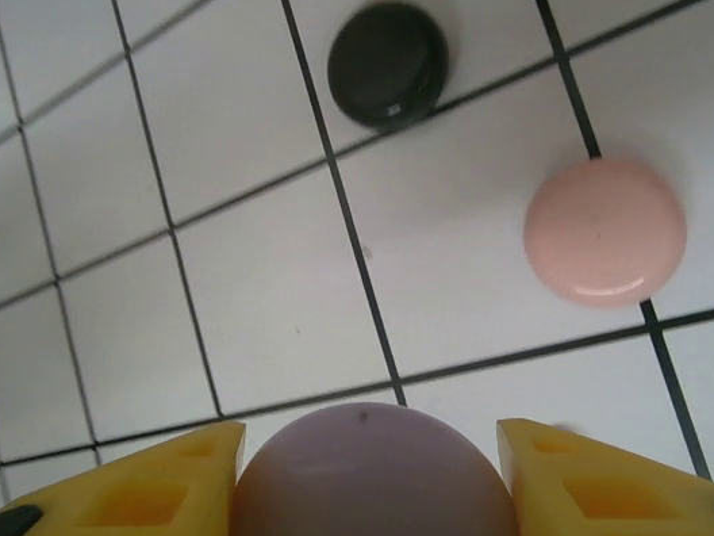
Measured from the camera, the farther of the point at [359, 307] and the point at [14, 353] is the point at [14, 353].
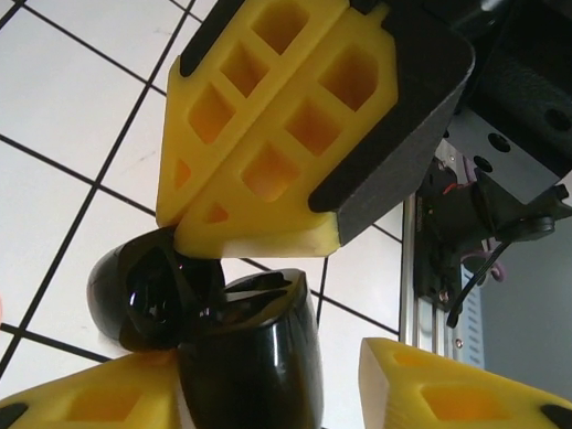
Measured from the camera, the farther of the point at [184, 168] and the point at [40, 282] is the point at [40, 282].
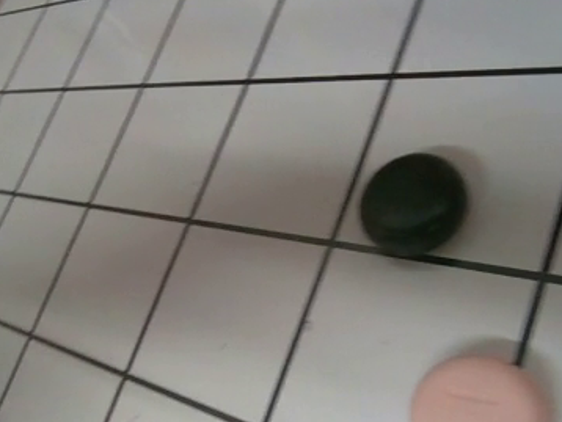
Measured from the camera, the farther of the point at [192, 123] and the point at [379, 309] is the point at [192, 123].
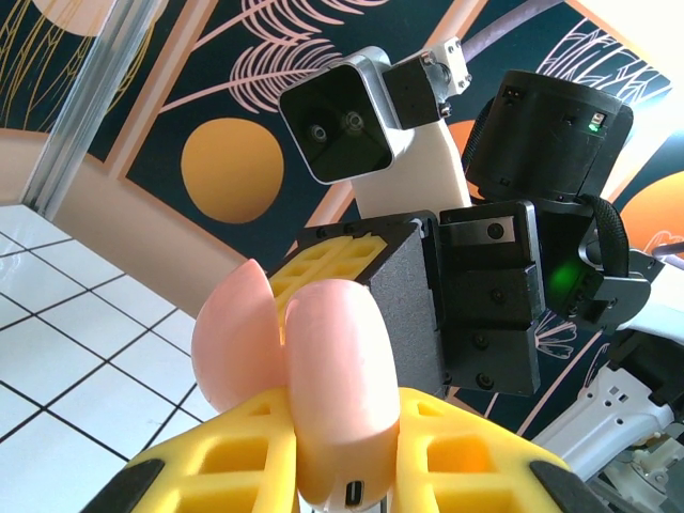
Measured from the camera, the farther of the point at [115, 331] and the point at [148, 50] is the point at [148, 50].
